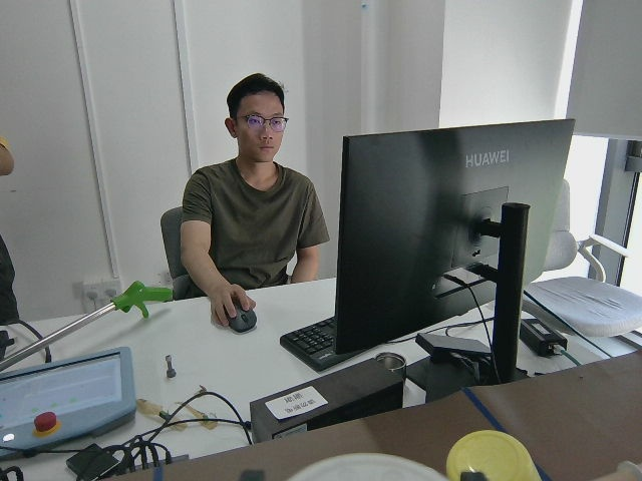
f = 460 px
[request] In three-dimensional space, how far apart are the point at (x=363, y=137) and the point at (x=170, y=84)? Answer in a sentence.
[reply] From the point at (x=363, y=137) to the point at (x=170, y=84) it is 1.85 meters.
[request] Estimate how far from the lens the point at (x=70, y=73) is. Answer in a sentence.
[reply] Measured from the camera, the point at (x=70, y=73) is 2.01 meters away.
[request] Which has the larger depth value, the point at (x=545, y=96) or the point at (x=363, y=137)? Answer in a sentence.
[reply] Of the point at (x=545, y=96) and the point at (x=363, y=137), the one farther from the camera is the point at (x=545, y=96).
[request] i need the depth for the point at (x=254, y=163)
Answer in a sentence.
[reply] Relative to the camera, the point at (x=254, y=163) sits at a depth of 1.51 meters.
